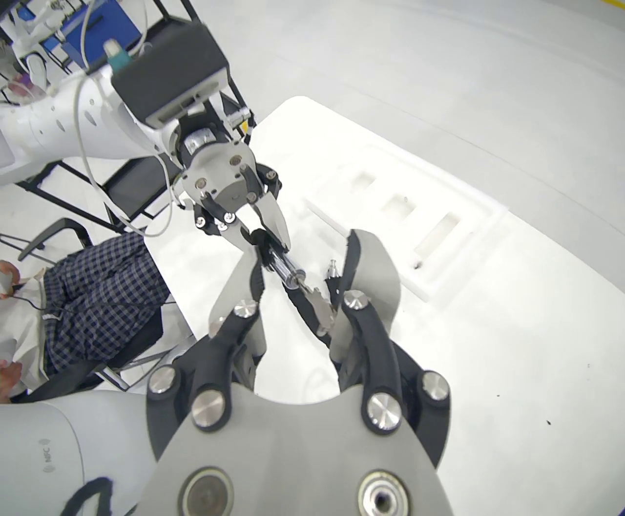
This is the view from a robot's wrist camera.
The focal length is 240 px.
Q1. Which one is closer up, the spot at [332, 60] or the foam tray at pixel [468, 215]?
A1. The foam tray at pixel [468, 215]

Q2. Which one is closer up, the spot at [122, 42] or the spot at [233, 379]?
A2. The spot at [233, 379]

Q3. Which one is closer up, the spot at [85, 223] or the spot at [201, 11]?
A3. The spot at [85, 223]

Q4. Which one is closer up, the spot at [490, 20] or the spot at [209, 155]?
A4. The spot at [209, 155]

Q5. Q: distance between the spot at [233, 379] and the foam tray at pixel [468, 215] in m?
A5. 0.45m

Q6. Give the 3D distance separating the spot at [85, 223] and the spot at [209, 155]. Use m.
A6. 2.05m

